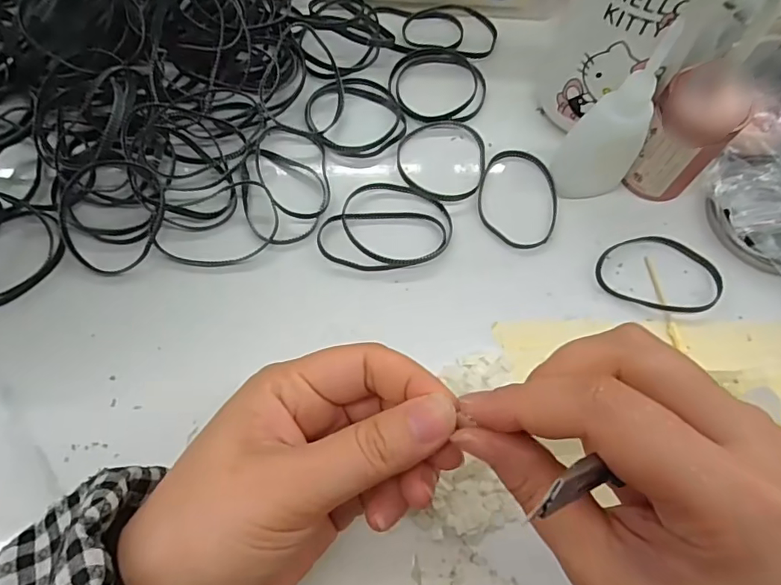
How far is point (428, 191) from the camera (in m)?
0.32
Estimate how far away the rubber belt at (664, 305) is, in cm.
29.9
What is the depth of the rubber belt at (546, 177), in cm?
31.4
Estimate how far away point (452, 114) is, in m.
0.34
